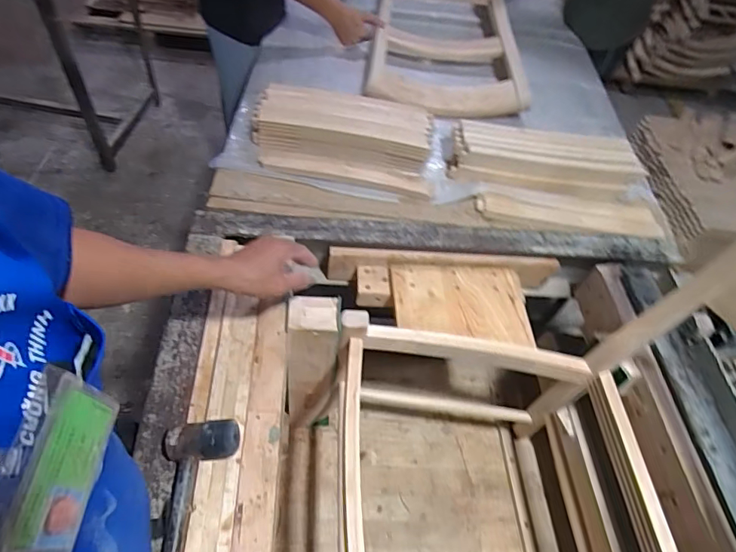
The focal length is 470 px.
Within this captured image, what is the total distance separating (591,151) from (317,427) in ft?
2.85

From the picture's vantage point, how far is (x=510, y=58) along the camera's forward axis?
1.22m

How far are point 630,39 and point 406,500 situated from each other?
57.74 inches

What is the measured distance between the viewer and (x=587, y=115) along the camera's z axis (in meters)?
1.28

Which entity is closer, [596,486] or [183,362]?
[183,362]

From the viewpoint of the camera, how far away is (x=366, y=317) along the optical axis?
74.3 centimetres

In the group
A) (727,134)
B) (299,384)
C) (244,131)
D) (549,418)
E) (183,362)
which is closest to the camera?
(183,362)

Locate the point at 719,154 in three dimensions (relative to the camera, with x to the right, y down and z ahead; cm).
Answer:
(137.6, -47.9, 194.1)

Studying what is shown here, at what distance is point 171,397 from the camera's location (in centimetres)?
64.6

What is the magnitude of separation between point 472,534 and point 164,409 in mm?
716

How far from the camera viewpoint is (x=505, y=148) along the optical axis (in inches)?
41.19

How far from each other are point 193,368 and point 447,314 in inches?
17.35

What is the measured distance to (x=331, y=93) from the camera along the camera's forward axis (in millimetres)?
1070

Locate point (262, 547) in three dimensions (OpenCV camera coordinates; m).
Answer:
(-0.128, 0.327, 0.554)

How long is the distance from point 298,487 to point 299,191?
2.098ft

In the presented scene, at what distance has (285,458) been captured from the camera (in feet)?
3.38

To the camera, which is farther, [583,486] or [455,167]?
[455,167]

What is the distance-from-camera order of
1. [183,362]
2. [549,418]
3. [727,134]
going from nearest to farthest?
[183,362]
[549,418]
[727,134]

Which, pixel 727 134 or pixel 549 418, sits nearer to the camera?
pixel 549 418

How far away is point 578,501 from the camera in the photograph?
3.063 feet

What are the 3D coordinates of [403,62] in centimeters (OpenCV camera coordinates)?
(9.7, -61.5, 135.2)

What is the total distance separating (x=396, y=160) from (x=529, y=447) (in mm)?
730

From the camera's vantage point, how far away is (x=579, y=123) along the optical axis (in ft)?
4.18
